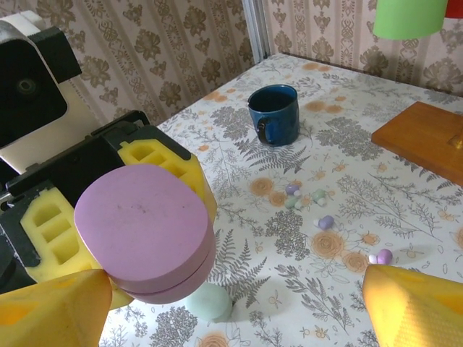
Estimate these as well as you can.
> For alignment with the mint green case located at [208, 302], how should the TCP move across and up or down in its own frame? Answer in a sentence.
Go 3.0 centimetres left and 21.2 centimetres down.
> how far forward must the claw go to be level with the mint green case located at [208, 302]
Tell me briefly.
Estimated 17.1 centimetres.
